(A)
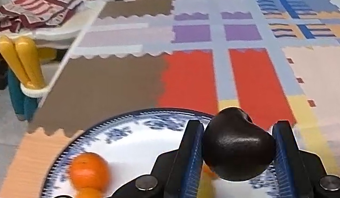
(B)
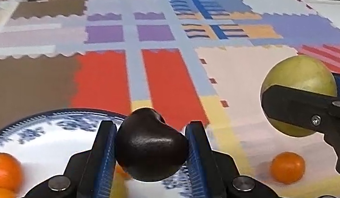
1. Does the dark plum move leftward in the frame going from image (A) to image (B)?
yes
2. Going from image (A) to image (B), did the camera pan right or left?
right
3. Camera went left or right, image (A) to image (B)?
right
